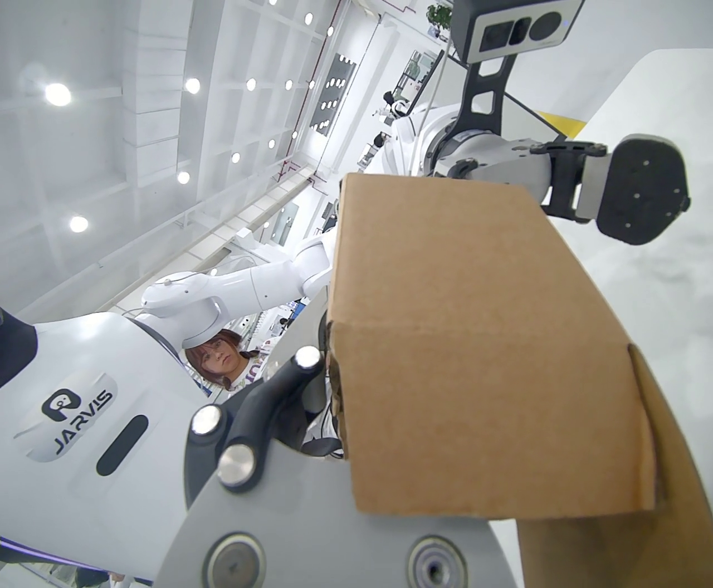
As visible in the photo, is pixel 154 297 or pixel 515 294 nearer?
pixel 515 294

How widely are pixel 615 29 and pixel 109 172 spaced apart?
533.5cm

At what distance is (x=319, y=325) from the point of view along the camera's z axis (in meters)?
0.097

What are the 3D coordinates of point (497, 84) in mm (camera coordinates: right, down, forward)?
(113, -149, 194)

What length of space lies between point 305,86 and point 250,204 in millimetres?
3093

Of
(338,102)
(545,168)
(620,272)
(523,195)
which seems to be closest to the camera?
(523,195)

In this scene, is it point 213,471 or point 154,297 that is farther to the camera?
point 154,297

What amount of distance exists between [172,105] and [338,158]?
143.05 inches

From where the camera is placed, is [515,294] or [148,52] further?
[148,52]

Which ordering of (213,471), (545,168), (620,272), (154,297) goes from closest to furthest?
(213,471)
(545,168)
(620,272)
(154,297)

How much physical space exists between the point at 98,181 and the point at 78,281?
1.518 metres

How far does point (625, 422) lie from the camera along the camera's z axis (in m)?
0.053

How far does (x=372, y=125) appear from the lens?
5890 mm

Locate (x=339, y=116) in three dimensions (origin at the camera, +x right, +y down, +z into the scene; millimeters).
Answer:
(-276, -3822, 6151)

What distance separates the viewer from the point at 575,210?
0.162 meters

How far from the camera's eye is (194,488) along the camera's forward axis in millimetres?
57

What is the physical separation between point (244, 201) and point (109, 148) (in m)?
3.126

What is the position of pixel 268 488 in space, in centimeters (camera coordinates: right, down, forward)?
(-1.8, 4.5, 5.4)

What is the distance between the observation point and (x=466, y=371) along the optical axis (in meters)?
0.058

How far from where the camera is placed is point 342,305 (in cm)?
6.5

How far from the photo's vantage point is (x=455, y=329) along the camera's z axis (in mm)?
62

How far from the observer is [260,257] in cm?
593.0

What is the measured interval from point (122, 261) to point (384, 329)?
5616 millimetres
